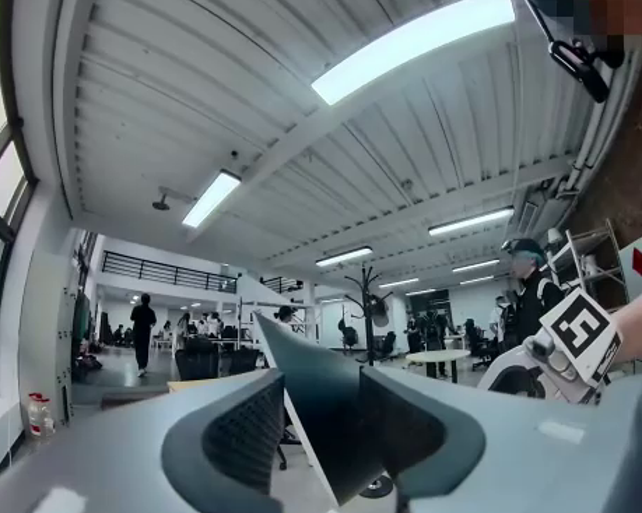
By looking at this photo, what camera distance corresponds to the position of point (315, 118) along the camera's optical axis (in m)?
1.54

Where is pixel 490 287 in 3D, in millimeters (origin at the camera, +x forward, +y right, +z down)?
(4398, 4188, 734)

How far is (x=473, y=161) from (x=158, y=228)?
4.70 m

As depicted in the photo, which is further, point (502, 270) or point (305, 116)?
point (502, 270)

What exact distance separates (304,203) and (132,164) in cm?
214.8

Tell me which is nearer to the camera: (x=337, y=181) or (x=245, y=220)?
(x=337, y=181)

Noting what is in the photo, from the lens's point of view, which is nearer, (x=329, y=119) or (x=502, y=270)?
(x=329, y=119)

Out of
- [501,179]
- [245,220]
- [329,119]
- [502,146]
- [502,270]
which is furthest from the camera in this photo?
[502,270]

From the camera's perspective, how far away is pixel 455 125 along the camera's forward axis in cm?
161.8

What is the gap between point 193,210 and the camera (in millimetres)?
2089

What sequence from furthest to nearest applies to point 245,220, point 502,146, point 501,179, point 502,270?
point 502,270, point 245,220, point 501,179, point 502,146

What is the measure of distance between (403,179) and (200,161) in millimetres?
2297

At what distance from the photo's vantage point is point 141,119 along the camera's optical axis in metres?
1.33

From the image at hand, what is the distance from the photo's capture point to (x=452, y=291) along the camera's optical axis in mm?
4948

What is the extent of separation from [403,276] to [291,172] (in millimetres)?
3861

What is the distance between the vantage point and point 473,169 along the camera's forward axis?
2.16 m

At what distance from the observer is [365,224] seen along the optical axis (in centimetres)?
336.2

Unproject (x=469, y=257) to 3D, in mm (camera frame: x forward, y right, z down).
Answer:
(4366, 3460, 12)

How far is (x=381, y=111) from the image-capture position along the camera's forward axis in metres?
1.56

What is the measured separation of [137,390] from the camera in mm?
2245

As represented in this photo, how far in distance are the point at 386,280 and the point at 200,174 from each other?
178.48 inches

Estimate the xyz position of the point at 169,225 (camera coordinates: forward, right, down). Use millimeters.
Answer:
(3057, -2496, -527)

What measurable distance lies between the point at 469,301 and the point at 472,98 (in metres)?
4.81
